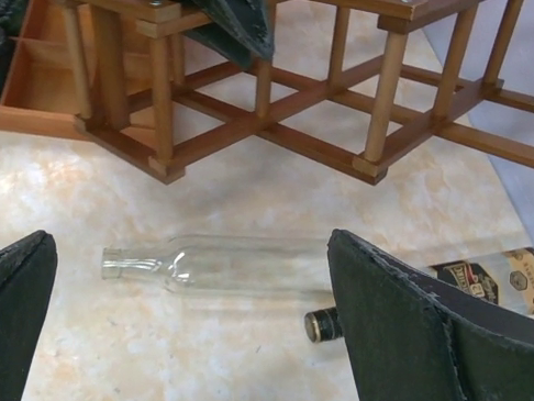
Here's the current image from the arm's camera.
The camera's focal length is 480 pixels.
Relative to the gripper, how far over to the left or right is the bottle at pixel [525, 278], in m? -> 0.313 right
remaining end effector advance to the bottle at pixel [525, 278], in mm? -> 135
